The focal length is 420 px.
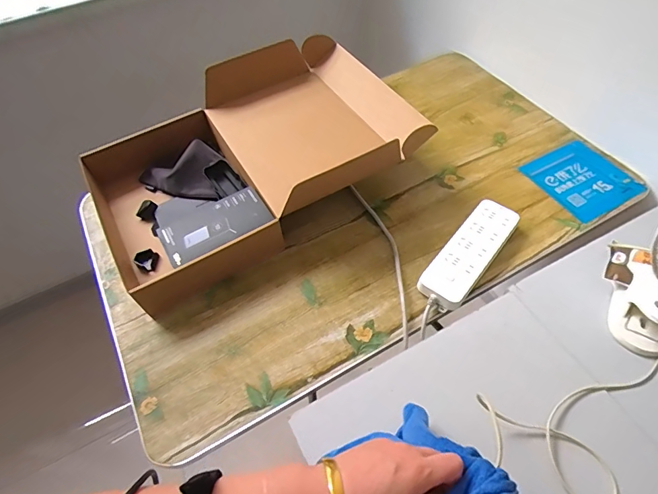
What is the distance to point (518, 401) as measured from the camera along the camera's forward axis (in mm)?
565

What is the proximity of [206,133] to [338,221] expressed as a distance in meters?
0.345

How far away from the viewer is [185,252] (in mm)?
672

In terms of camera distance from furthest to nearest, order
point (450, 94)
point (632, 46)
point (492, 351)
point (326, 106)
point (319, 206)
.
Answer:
point (632, 46) > point (450, 94) > point (326, 106) > point (319, 206) > point (492, 351)

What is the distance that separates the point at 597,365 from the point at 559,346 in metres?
0.052

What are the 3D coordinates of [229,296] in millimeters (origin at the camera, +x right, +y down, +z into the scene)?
(-167, 83, 705)

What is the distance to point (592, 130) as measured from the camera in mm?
1466

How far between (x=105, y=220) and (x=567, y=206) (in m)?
0.848

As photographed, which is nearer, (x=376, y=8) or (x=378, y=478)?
(x=378, y=478)

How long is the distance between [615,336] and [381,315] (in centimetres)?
34.5

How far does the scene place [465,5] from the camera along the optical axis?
4.693 feet

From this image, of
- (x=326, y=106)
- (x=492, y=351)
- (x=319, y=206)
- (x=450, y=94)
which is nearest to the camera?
(x=492, y=351)

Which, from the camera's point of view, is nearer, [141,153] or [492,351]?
[492,351]

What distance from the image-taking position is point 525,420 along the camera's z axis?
54.8 centimetres

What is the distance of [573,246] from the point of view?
0.734m

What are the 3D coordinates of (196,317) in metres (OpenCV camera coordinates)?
(-0.216, 0.115, 0.683)

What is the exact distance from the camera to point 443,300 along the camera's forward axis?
26.02 inches

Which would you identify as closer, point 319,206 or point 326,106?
point 319,206

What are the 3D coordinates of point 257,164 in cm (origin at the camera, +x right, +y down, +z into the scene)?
(-13.4, -15.4, 78.1)

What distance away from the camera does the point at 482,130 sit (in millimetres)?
920

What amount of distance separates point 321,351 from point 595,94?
1381 millimetres

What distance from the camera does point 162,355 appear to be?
2.142ft

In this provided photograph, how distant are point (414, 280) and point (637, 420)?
35.3cm
